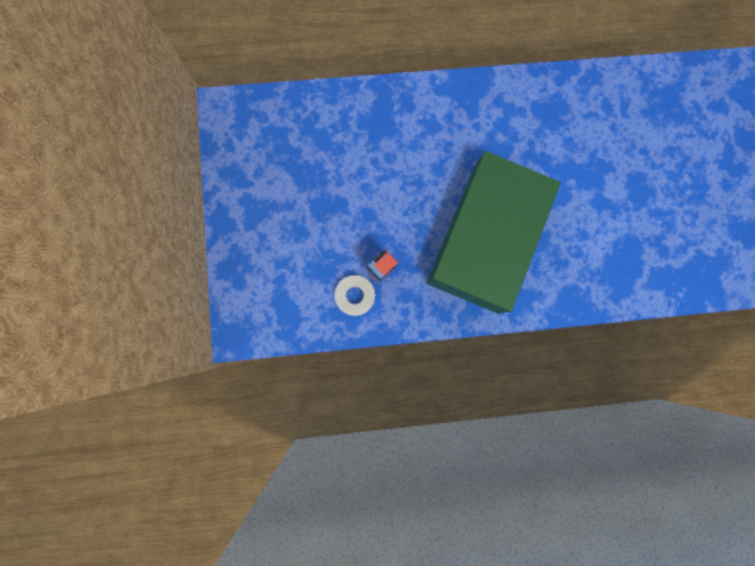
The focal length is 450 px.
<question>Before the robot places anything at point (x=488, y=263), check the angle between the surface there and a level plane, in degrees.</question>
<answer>0°</answer>
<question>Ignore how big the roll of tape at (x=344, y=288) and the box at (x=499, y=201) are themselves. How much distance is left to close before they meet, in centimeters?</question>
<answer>9.6 centimetres</answer>
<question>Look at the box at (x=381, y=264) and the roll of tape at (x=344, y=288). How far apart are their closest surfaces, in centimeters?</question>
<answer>0.9 centimetres</answer>
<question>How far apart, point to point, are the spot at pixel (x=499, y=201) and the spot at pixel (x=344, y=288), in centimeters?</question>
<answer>30.5 centimetres</answer>
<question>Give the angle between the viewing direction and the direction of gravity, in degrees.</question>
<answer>7°</answer>
